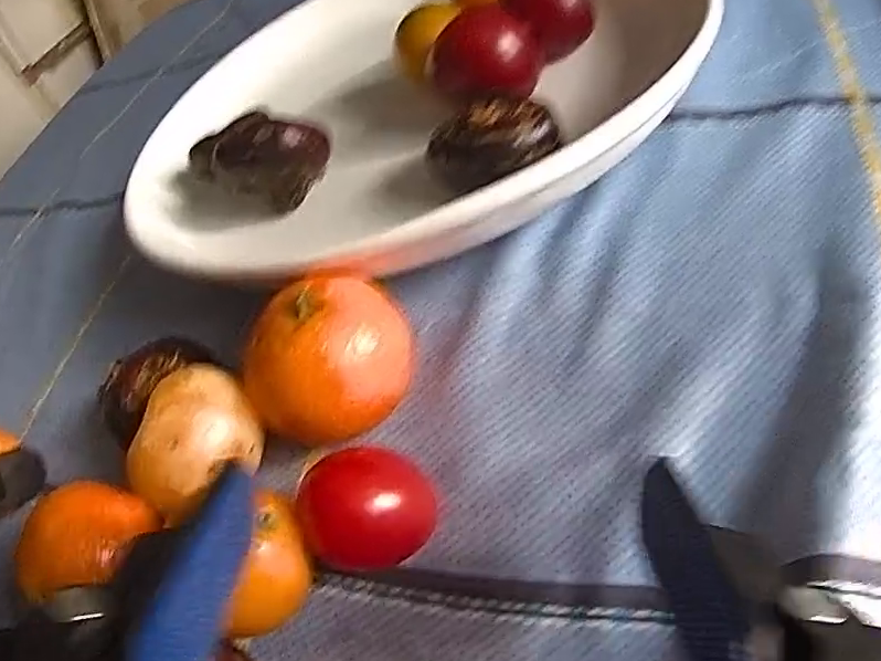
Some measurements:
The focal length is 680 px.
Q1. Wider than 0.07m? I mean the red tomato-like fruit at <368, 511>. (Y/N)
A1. N.

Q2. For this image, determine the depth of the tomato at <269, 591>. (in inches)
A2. ~5.3in.

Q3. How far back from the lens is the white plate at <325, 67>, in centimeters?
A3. ~34.3cm.

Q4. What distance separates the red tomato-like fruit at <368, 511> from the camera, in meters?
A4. ~0.137m.

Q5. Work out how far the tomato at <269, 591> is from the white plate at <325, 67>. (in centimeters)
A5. ~28.0cm.

